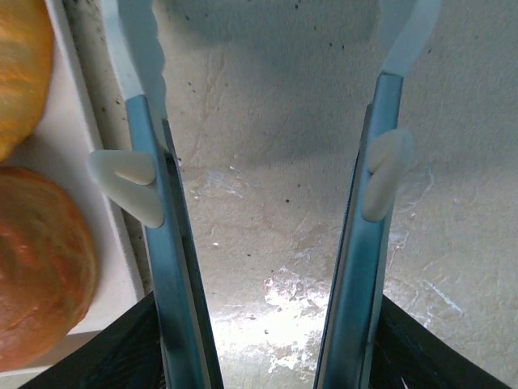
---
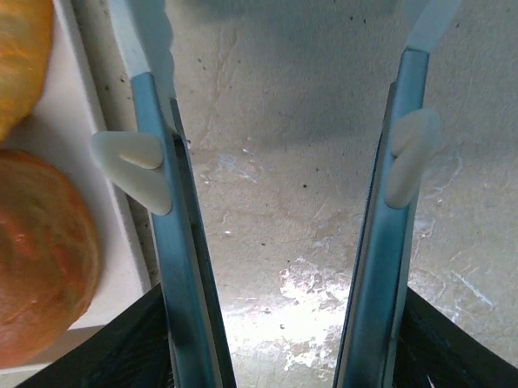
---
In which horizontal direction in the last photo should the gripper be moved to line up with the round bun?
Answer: left
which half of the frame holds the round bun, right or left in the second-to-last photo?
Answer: left
